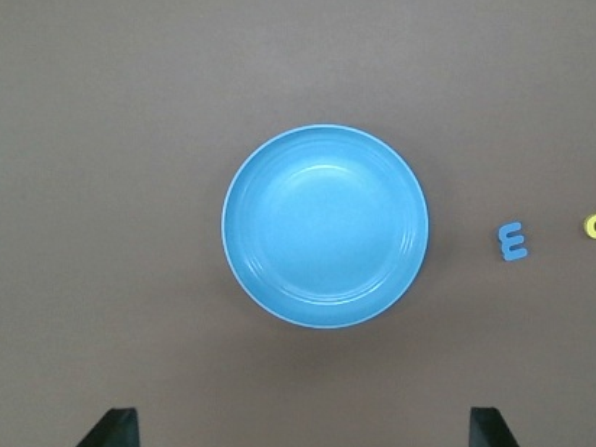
Input: Distance from the end of the fingers to the blue plate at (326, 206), please.
Output: Around 0.393 meters
